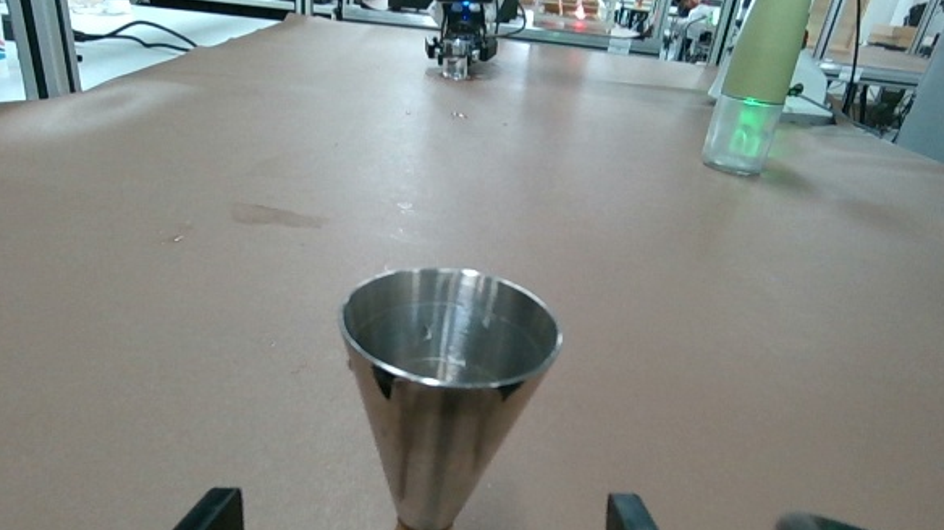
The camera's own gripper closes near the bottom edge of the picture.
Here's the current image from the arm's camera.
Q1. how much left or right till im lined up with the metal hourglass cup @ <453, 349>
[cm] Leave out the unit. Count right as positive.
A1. 0.8

